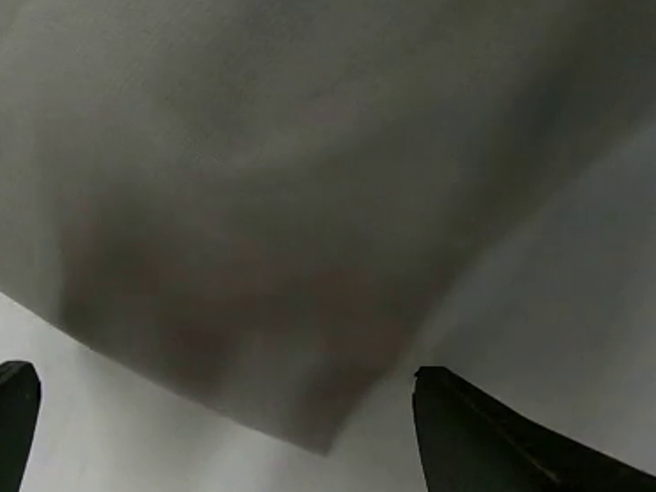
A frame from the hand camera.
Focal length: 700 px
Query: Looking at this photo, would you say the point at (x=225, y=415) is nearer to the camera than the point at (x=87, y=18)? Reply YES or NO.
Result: NO
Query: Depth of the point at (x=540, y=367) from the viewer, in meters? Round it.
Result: ~0.14m
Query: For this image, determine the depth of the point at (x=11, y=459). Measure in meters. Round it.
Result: ~0.13m
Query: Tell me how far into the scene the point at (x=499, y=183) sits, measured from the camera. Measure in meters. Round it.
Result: ~0.12m
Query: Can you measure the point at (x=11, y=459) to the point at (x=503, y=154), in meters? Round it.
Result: ~0.11m
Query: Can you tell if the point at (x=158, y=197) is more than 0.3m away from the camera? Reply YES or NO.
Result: NO
